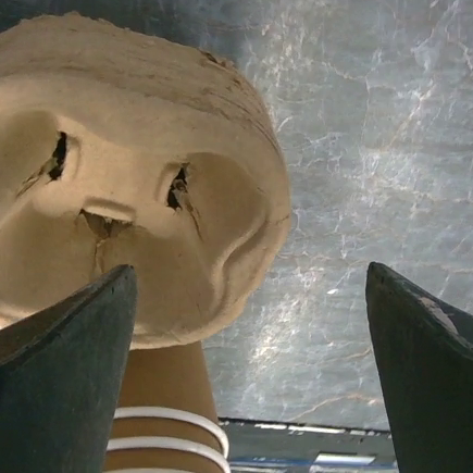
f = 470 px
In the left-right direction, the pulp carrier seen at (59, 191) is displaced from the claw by 7 cm to the left.
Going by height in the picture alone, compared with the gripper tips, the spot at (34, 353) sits lower.
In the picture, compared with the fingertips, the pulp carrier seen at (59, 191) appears higher.
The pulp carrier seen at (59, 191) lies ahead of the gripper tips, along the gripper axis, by 3 cm.
